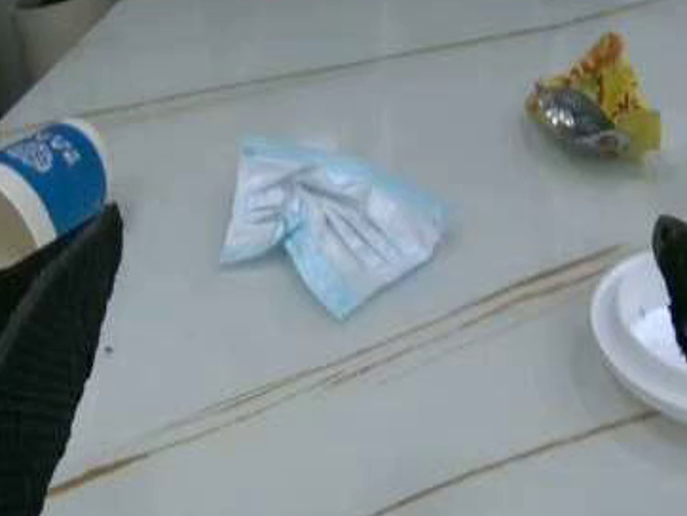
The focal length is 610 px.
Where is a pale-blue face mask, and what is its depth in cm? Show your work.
Location: (353, 228)
Edge pixels: (238, 185), (410, 269)
Size in pixels = √((410 - 238)² + (269 - 185)²) = 191 px
Actual size ≈ 13.0 cm
Distance = focal length · actual size / size in pixels = 610 · 13.0 / 191 = 41.5 cm
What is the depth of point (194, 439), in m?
0.30
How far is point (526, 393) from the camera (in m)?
0.29
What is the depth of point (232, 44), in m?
0.70
